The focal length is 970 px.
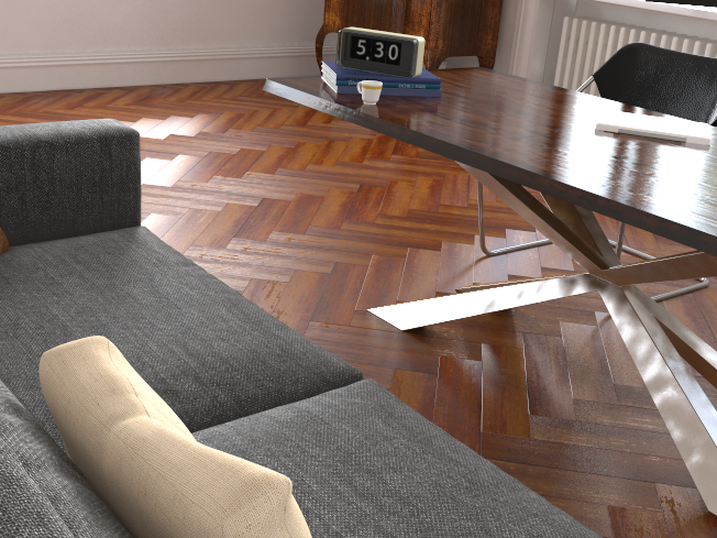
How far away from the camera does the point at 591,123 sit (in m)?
2.96

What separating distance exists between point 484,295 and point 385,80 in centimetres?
75

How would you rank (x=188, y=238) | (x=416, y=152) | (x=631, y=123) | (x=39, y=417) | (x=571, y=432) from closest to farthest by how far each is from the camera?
1. (x=39, y=417)
2. (x=571, y=432)
3. (x=631, y=123)
4. (x=188, y=238)
5. (x=416, y=152)

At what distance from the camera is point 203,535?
0.91 m

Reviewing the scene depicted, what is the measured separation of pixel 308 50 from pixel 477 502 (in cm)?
612

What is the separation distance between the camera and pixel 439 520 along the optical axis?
162cm

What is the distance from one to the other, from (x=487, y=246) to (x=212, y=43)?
3548mm

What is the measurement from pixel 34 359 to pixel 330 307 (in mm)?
1467

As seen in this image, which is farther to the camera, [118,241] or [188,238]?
[188,238]

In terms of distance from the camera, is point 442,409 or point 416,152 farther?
point 416,152

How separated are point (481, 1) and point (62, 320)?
4585 millimetres

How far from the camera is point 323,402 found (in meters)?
2.00

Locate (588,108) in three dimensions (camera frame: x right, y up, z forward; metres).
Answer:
(0.75, 0.52, 3.18)

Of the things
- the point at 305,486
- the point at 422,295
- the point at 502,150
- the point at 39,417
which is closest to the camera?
the point at 305,486

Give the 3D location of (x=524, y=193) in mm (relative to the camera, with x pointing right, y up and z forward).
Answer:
(496, 228, 2934)

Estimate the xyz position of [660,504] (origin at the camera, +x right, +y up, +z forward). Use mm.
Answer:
(748, -583, 2443)

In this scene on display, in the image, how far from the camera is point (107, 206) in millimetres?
2868

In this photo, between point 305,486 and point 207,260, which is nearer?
point 305,486

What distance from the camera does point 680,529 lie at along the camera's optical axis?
2.33 meters

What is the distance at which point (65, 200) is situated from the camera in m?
2.78

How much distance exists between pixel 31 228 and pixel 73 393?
68.0 inches

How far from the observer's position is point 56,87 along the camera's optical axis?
6.29 metres

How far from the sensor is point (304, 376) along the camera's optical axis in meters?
2.10
